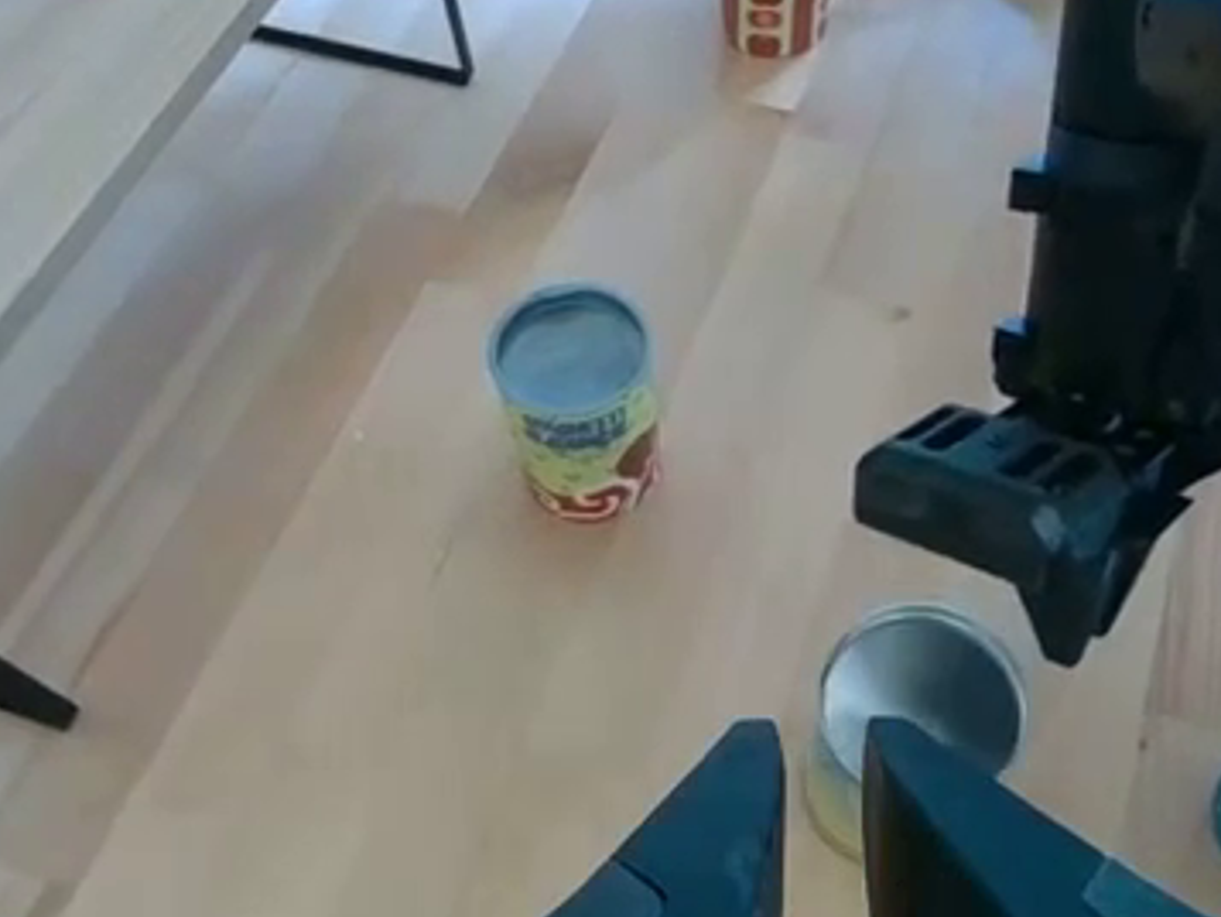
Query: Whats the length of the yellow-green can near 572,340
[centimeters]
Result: around 10.2 centimeters
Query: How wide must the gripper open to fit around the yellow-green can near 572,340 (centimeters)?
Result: around 5.9 centimeters
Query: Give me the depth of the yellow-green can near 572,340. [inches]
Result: around 17.4 inches
